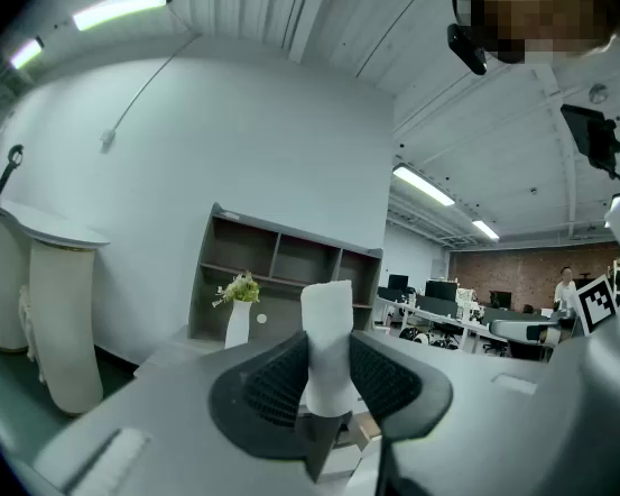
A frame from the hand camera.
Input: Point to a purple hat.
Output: The camera can't see the purple hat from here.
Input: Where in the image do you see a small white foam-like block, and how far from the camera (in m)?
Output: (329, 306), 0.101 m
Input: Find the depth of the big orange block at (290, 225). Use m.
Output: I don't see the big orange block anywhere in the frame.
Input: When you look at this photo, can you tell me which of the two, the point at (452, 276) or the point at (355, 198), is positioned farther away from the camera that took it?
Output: The point at (452, 276) lies farther out.
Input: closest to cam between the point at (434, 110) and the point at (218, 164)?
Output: The point at (218, 164) is nearer.
